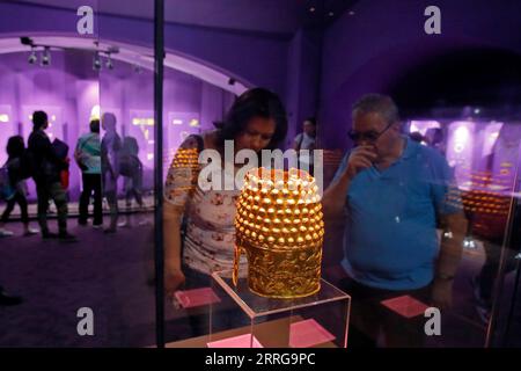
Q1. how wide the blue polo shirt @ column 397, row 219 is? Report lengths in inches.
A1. 21.4 inches or so.

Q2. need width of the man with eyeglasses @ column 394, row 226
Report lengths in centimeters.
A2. About 49.8 centimeters.

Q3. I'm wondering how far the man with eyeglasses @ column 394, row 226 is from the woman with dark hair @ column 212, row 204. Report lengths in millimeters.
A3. 685 millimeters

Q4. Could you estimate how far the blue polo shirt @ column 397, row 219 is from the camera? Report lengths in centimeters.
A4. Looks like 161.1 centimeters.

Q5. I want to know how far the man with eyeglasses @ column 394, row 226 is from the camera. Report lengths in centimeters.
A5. Maybe 161.7 centimeters.

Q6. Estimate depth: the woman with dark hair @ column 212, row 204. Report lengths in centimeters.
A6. I'd say 137.6 centimeters.

